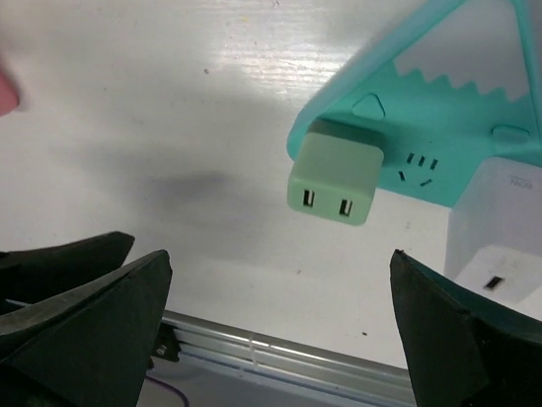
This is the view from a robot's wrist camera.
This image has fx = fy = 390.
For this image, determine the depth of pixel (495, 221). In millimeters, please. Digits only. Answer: 158
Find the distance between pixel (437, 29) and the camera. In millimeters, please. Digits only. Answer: 151
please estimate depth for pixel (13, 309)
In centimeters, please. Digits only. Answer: 24.8
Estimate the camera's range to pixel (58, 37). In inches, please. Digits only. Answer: 10.8
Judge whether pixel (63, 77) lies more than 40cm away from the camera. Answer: No.
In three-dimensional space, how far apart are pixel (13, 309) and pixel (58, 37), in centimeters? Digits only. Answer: 18.4
